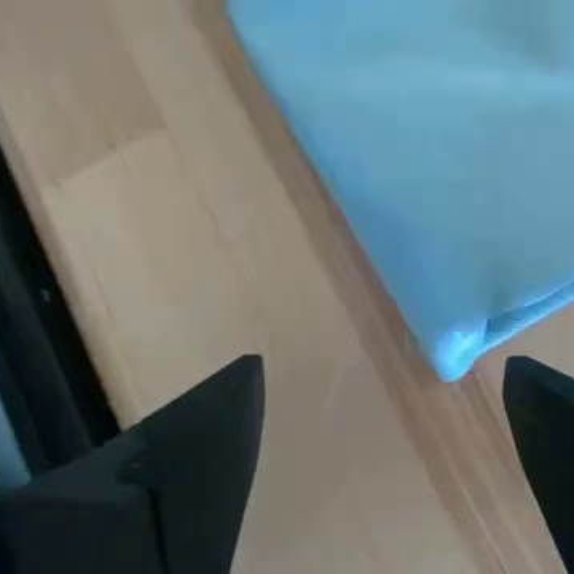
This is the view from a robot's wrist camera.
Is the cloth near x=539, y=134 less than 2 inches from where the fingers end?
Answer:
Nope.
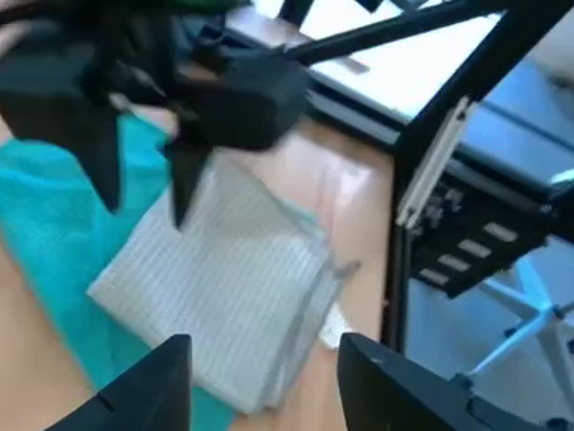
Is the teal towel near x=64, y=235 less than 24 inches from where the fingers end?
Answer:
Yep.
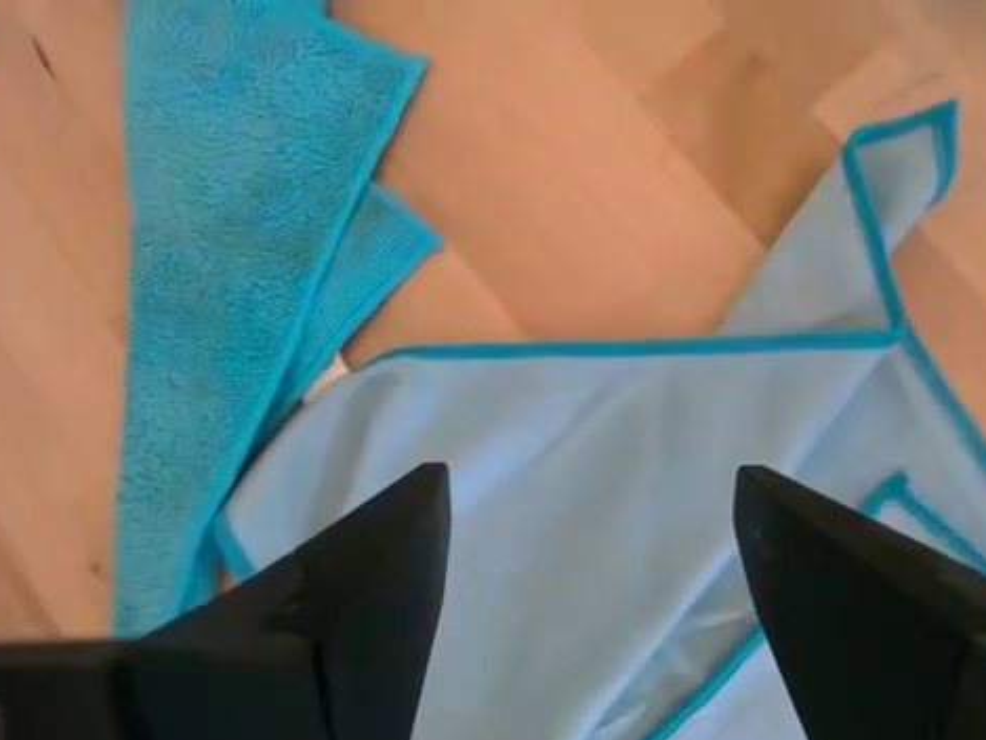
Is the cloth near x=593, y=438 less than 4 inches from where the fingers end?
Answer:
Nope.
